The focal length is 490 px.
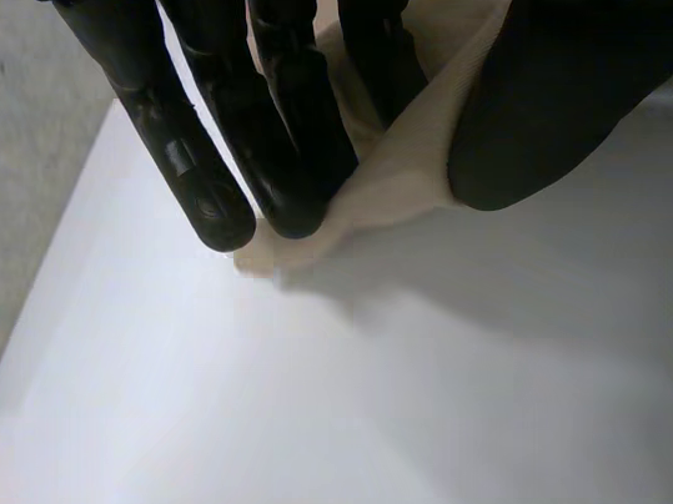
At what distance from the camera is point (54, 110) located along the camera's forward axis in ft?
1.698

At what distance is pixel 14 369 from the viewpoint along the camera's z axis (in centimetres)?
51.5

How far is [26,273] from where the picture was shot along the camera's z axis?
55.1 centimetres

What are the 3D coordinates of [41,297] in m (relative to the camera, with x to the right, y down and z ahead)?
(-0.305, 0.047, 0.517)

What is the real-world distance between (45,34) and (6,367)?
1.151 ft

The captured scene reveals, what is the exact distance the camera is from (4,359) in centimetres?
55.4

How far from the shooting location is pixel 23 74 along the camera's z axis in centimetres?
49.3

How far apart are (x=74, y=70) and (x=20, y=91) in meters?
0.055

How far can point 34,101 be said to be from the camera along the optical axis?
1.657 feet

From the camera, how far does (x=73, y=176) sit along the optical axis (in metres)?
0.546

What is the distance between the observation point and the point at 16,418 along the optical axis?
46.6cm

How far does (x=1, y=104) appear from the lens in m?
0.492

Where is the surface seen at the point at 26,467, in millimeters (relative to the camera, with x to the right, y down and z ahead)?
(-255, 178, 414)

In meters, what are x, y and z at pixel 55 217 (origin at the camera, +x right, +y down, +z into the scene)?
(-0.310, -0.038, 0.549)
